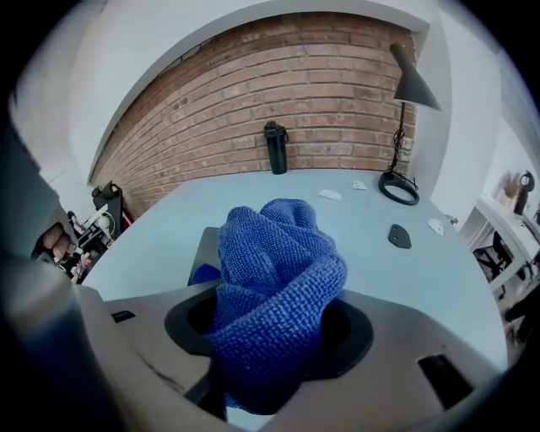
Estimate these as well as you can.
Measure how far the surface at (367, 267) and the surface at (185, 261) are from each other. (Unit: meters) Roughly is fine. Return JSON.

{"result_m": 0.36}

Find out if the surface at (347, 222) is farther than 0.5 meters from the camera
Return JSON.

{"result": false}

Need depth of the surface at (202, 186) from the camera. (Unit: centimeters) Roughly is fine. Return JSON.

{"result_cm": 59}

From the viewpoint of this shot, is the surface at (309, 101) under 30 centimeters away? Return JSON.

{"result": false}

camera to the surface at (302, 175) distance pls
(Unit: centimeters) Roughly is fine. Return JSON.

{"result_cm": 50}

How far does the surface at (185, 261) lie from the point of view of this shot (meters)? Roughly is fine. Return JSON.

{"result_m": 0.24}

